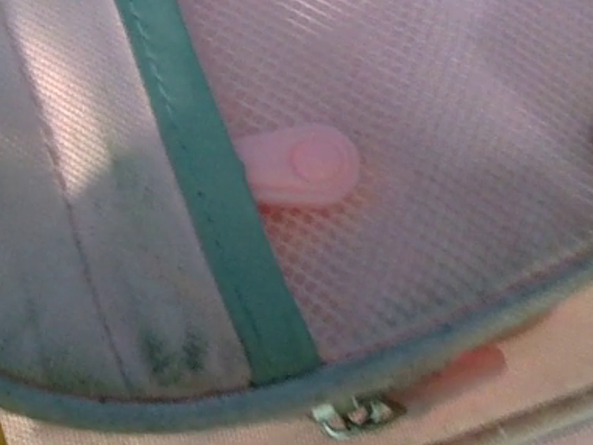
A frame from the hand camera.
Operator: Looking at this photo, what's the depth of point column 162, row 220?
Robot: 10 cm
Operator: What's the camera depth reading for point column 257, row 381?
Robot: 9 cm
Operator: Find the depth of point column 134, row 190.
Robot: 10 cm
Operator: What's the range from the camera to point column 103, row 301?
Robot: 9 cm
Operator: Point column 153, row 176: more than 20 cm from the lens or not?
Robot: nope
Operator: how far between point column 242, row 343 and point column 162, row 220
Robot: 2 cm
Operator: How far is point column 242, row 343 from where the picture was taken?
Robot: 9 cm
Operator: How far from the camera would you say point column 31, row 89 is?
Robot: 10 cm
